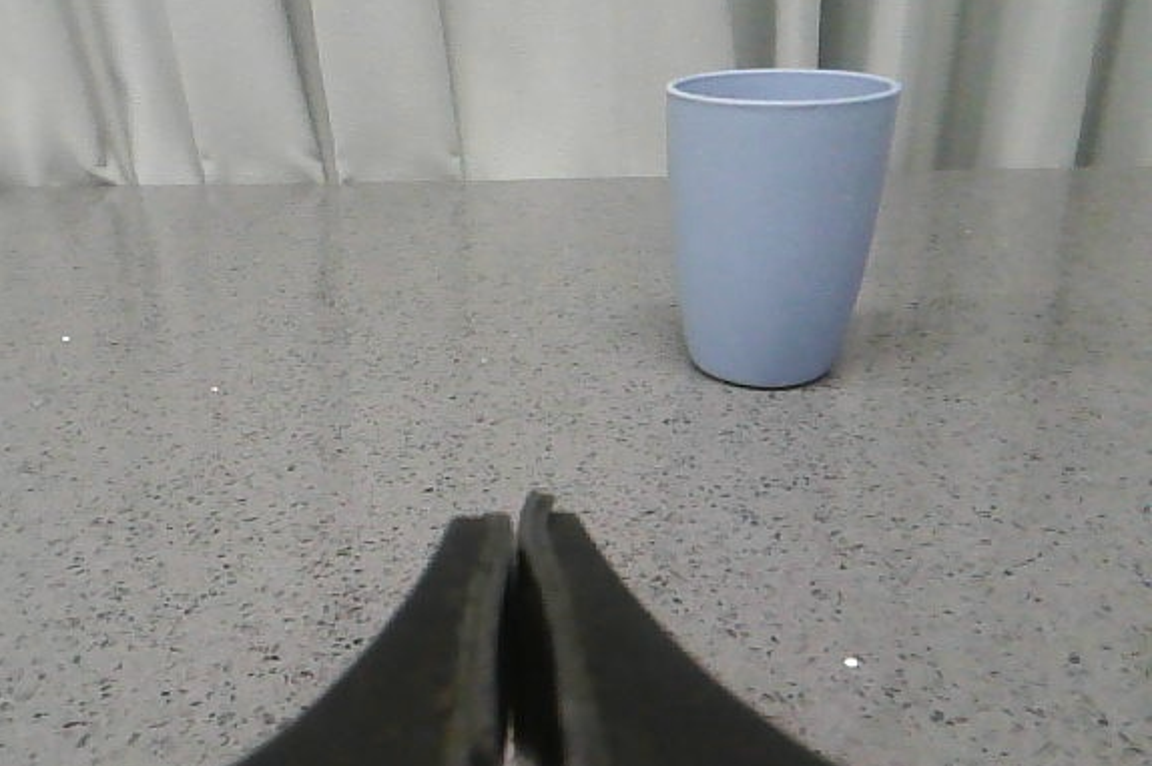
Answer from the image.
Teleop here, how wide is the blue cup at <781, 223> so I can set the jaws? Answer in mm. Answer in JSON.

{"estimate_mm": 68}

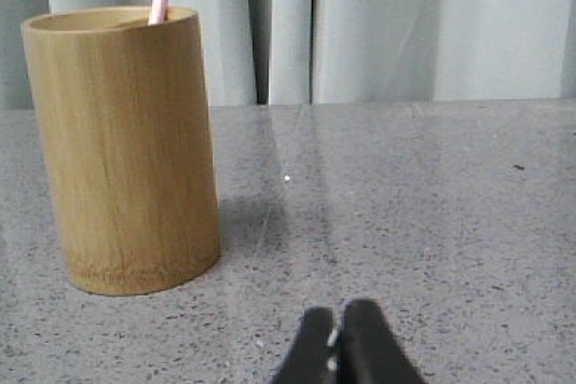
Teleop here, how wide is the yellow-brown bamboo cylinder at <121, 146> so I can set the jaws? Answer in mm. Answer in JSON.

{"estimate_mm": 76}

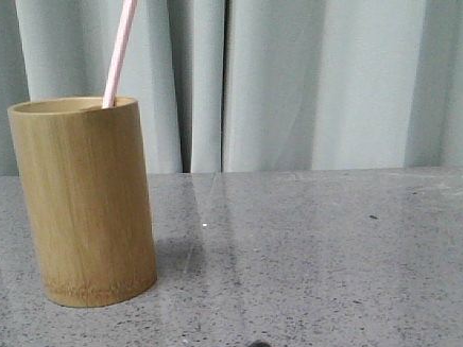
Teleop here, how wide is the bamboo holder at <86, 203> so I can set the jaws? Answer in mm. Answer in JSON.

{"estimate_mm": 75}

